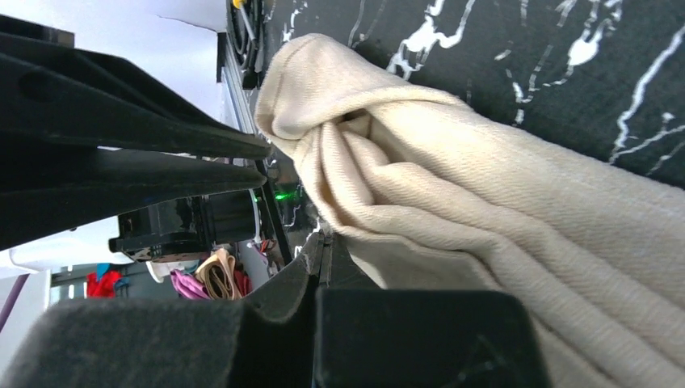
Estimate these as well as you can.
deeper object, the surface at (327, 243) vs the surface at (468, 263):
The surface at (327, 243)
the surface at (626, 62) z-depth:
77 millimetres
depth at the surface at (632, 301):
71 millimetres
the surface at (357, 108) camera range:
134 millimetres
nearer item, the surface at (312, 209) vs the surface at (355, 99):
The surface at (355, 99)
